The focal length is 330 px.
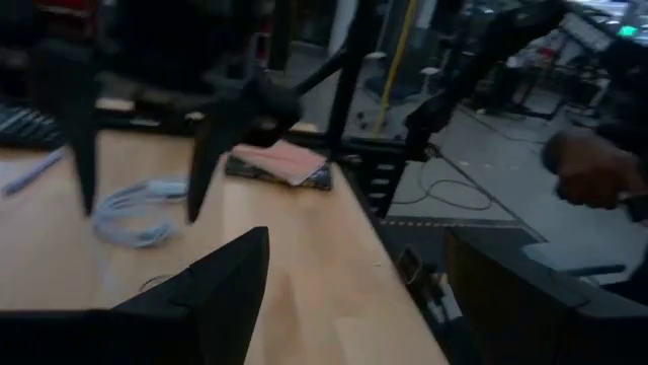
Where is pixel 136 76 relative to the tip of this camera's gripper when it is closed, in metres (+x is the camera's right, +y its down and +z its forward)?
(-0.119, -0.081, 0.076)

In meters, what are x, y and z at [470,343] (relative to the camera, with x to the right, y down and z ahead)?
(0.170, 0.186, 0.386)

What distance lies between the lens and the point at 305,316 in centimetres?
37.9

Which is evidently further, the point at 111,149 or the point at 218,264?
the point at 111,149

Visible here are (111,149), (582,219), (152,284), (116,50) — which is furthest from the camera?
(582,219)

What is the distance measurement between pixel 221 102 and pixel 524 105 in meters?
4.910

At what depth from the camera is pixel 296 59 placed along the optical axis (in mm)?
4270

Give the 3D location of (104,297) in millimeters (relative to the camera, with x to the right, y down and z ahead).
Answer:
(-236, 119, 345)

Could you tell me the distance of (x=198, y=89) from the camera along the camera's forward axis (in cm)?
19.9

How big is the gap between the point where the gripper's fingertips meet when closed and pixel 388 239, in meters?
0.447

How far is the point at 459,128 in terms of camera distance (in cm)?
406.0

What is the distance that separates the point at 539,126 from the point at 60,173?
17.813 feet

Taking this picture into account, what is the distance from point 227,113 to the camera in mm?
198

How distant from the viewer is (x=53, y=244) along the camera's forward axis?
0.390 meters

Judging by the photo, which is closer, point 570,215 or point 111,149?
point 111,149

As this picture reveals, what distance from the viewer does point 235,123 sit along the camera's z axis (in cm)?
20.5

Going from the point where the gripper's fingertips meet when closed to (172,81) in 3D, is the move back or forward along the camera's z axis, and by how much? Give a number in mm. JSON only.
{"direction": "forward", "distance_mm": 83}

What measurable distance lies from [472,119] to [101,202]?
472.1cm

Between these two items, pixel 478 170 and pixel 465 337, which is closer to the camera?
pixel 465 337

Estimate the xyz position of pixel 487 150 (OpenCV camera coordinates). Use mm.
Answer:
(1780, -390, 3611)

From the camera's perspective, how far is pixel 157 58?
18.5cm

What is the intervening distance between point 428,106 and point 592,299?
0.801 m

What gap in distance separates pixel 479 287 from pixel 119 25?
20.7cm

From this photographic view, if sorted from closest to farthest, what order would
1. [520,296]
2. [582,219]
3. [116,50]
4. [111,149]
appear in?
1. [520,296]
2. [116,50]
3. [111,149]
4. [582,219]

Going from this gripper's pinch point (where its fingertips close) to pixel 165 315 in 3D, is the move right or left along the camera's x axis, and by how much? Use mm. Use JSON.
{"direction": "left", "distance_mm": 37}

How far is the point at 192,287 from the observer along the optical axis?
6.6 centimetres

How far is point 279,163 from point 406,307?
1.165 ft
